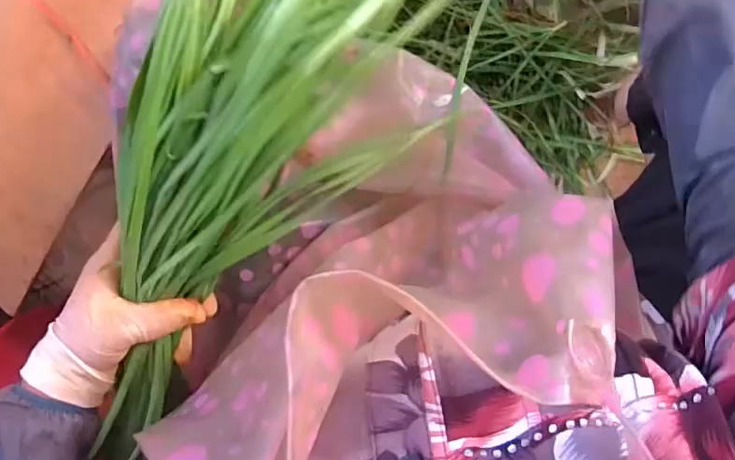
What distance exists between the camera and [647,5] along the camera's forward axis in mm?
295

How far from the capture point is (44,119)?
1.637ft

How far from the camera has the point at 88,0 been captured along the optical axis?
0.467 m

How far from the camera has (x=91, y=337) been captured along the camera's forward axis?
312 millimetres

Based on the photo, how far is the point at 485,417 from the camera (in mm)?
228
